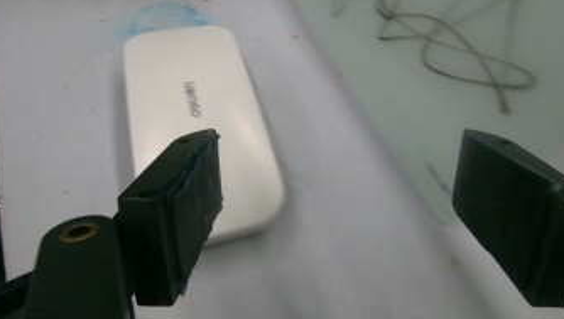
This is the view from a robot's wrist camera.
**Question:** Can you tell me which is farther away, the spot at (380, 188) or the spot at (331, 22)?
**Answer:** spot at (331, 22)

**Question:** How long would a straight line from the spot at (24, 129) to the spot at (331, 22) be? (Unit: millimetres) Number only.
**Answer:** 188

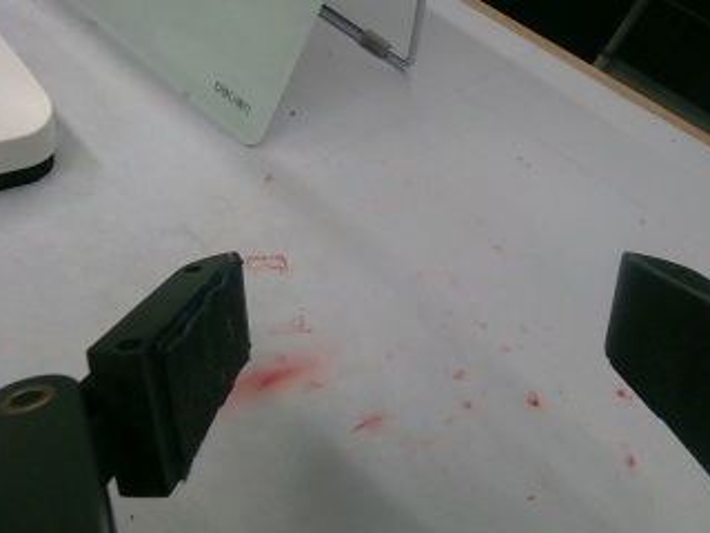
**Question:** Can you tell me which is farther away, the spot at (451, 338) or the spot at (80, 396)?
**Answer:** spot at (451, 338)

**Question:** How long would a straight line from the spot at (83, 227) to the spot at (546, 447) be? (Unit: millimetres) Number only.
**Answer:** 165

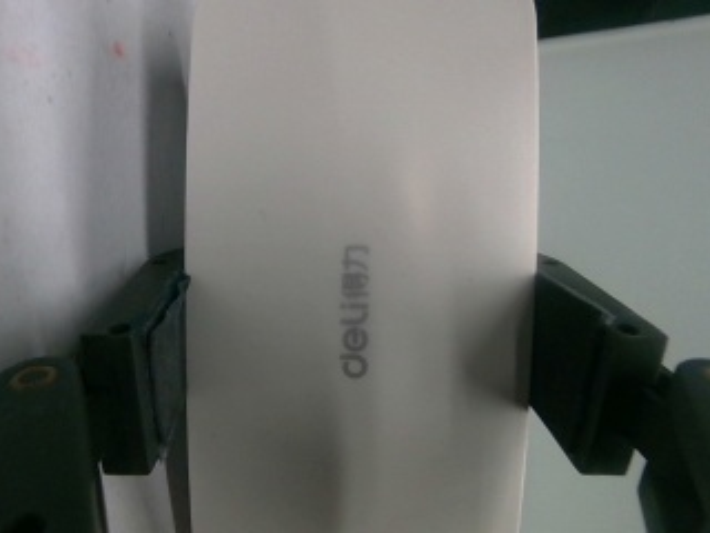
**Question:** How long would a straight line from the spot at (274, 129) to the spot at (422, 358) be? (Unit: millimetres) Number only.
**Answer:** 48

